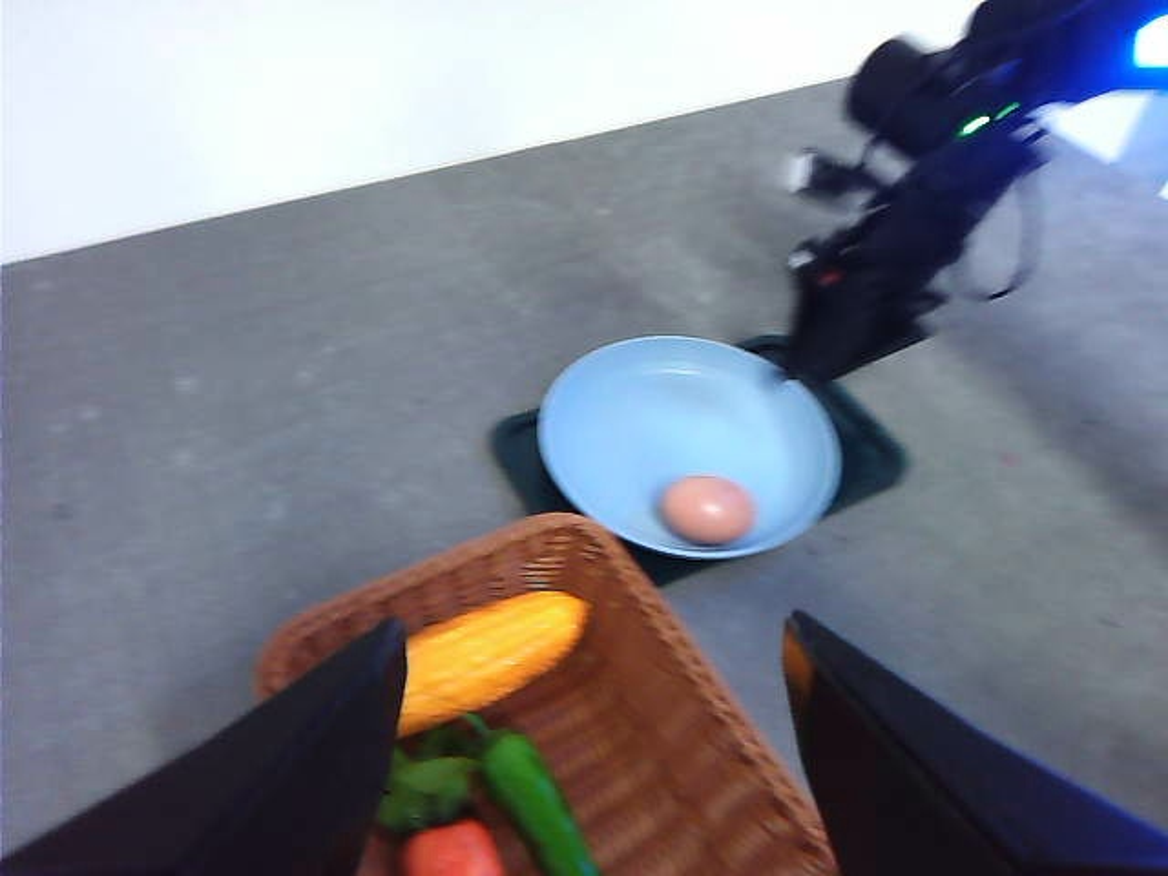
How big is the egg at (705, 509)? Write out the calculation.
True size: about 6.1 cm
Edge pixels: (661, 500), (754, 519)
Size in pixels = sqrt((754 - 661)^2 + (519 - 500)^2) = 95 px
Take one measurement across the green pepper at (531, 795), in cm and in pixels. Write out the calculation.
True size: about 2.6 cm
Edge pixels: (506, 809), (556, 782)
Size in pixels = sqrt((556 - 506)^2 + (809 - 782)^2) = 57 px
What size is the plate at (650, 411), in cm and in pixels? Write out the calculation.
True size: about 21.1 cm
Edge pixels: (544, 398), (833, 495)
Size in pixels = sqrt((833 - 544)^2 + (495 - 398)^2) = 305 px
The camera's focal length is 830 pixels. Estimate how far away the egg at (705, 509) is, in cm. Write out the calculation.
Depth = focal length * true size / size in pixels = 830 * 6.1 / 95 = 53.3 cm
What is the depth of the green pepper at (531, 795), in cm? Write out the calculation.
Depth = focal length * true size / size in pixels = 830 * 2.6 / 57 = 37.9 cm
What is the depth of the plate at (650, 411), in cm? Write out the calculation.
Depth = focal length * true size / size in pixels = 830 * 21.1 / 305 = 57.4 cm
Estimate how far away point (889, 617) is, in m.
0.524
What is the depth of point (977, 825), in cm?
7.4
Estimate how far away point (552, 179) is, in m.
0.839
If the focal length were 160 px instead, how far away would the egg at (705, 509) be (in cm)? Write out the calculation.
Depth = focal length * true size / size in pixels = 160 * 6.1 / 95 = 10.3 cm
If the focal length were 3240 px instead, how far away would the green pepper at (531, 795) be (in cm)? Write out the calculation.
Depth = focal length * true size / size in pixels = 3240 * 2.6 / 57 = 147.8 cm
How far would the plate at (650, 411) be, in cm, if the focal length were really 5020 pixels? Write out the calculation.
Depth = focal length * true size / size in pixels = 5020 * 21.1 / 305 = 347.3 cm
